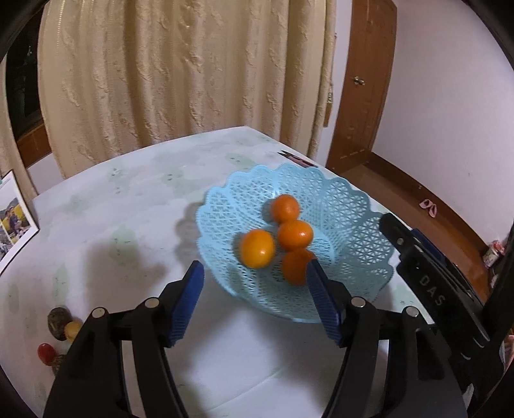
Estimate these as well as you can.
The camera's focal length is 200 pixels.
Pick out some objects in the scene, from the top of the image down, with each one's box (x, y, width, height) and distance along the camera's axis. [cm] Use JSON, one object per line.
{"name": "orange fruit", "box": [270, 194, 30, 30], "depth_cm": 24.1}
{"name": "orange fruit", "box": [277, 220, 37, 31], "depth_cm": 21.1}
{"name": "orange fruit", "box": [239, 229, 36, 40], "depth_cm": 19.5}
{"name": "orange fruit", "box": [282, 248, 34, 38], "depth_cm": 18.1}

